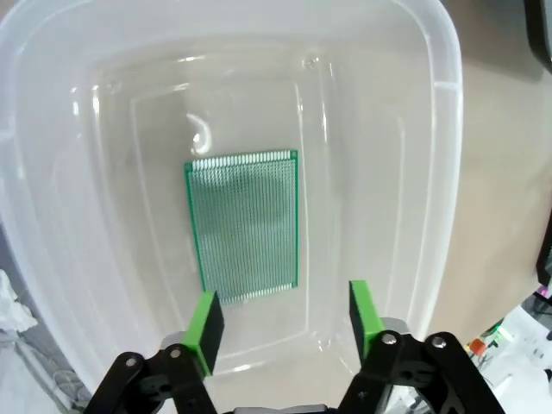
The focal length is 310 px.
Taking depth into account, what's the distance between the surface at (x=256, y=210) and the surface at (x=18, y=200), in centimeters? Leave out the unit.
16.4
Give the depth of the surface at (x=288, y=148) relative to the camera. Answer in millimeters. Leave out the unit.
223
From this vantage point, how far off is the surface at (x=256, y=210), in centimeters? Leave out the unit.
23.1
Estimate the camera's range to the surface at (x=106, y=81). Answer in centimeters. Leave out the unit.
16.4
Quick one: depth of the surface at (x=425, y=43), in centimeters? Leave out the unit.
13.0
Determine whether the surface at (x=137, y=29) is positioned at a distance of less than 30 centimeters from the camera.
yes
